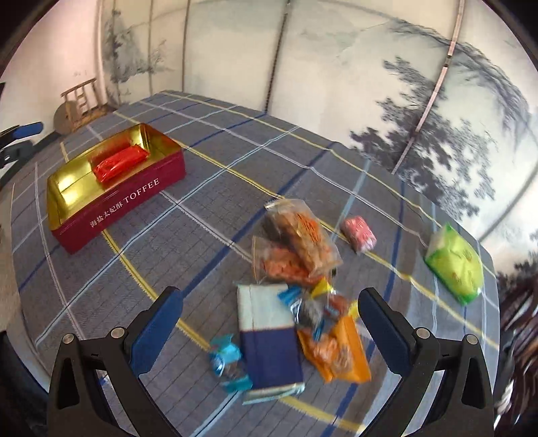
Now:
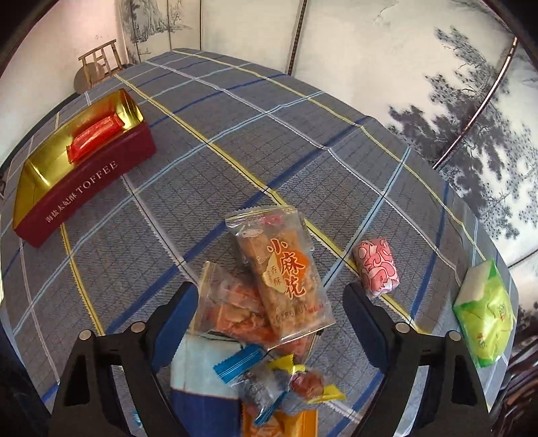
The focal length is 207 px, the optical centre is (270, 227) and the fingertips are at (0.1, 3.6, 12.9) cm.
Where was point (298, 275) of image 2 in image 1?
[315, 232]
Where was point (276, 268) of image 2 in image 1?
[303, 228]
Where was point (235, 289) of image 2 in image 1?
[276, 249]
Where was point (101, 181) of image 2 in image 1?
[143, 195]
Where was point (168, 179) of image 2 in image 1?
[204, 193]
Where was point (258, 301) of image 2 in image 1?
[292, 254]
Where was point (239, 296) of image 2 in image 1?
[280, 253]
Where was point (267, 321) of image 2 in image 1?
[301, 265]
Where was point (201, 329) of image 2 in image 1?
[258, 279]
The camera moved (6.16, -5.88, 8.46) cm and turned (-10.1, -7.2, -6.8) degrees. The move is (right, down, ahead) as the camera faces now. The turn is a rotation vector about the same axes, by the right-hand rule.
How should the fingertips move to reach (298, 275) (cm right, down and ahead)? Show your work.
Same point in image 1: (315, 232)
Lens distortion: small
Corrected for the turn = (315, 232) rotated by (10.1, 7.2, 6.8) degrees = (345, 202)
Disparity in y = 202 − 275 = -73 px
Pixels from centre = 202 − 227 = -25 px
Depth = (focal length × move down − pixels from centre × move ahead) / disparity = (207 × (-5.88) − (-25) × 8.46) / (-73) = (-1217.16 − (-211.5)) / (-73) = -1005.66 / (-73) = 13.8 cm
Right of the camera = (x − centre x) × depth / focal length = (298 − 270) × 13.8 / 207 = 1.9 cm
Down from the camera = (y − centre y) × depth / focal length = (275 − 227) × 13.8 / 207 = 3.2 cm
From the fingertips = (right, down, depth) − fingertips = (1.9, 3.2, 13.8) − (0.1, 3.6, 12.9) = (1.8, -0.4, 0.9) cm
Is that point where the fingertips would close? maybe
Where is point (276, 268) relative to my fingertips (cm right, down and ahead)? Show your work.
Same point in image 1: (303, 228)
Lens distortion: small
Corrected for the turn = (303, 228) rotated by (10.1, 7.2, 6.8) degrees = (333, 196)
Disparity in y = 196 − 268 = -72 px
Pixels from centre = 196 − 227 = -31 px
Depth = (focal length × move down − pixels from centre × move ahead) / disparity = (207 × (-5.88) − (-31) × 8.46) / (-72) = (-1217.16 − (-262.26)) / (-72) = -954.9 / (-72) = 13.3 cm
Right of the camera = (x − centre x) × depth / focal length = (276 − 270) × 13.3 / 207 = 0.4 cm
Down from the camera = (y − centre y) × depth / focal length = (268 − 227) × 13.3 / 207 = 2.6 cm
From the fingertips = (right, down, depth) − fingertips = (0.4, 2.6, 13.3) − (0.1, 3.6, 12.9) = (0.3, -1.0, 0.4) cm
Is that point where the fingertips would close? maybe
